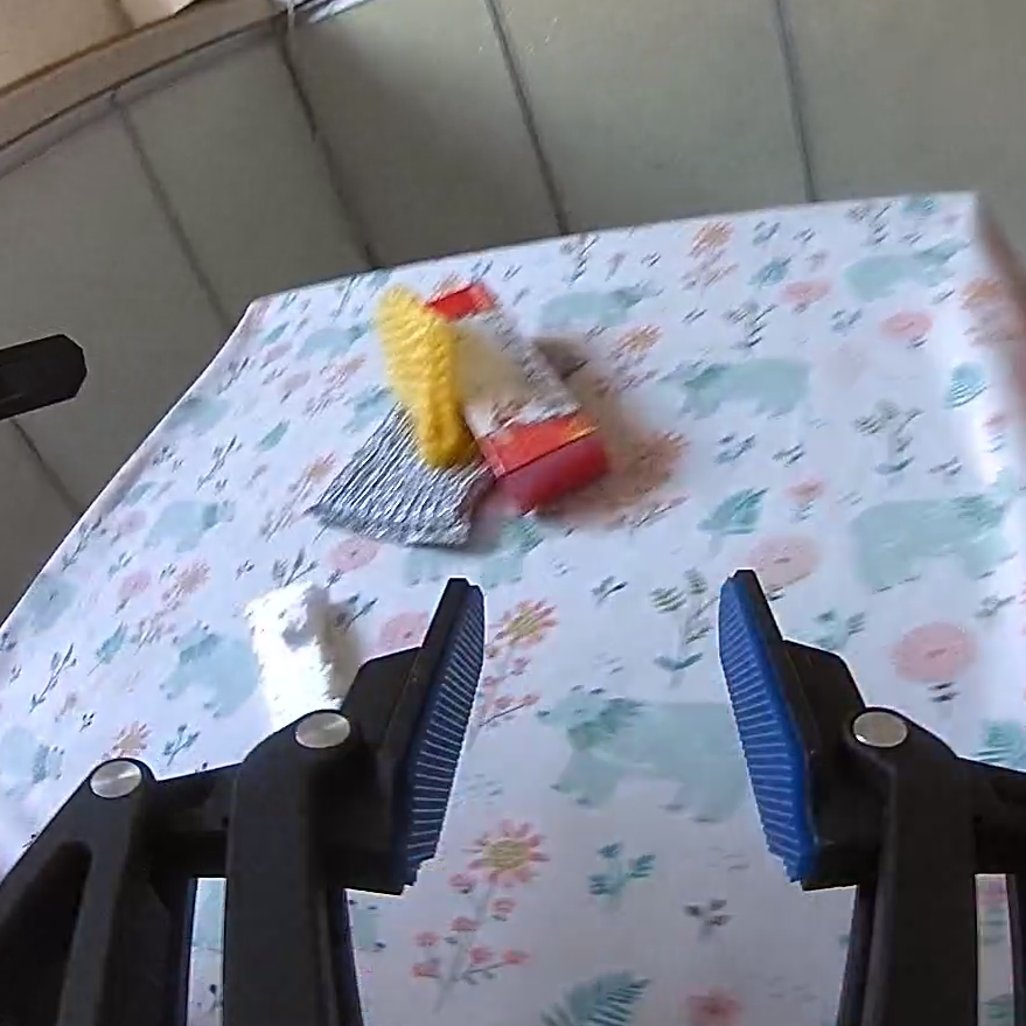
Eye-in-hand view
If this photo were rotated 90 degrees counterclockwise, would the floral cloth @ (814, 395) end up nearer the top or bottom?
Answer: top
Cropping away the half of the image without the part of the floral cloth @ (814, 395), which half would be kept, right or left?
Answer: right
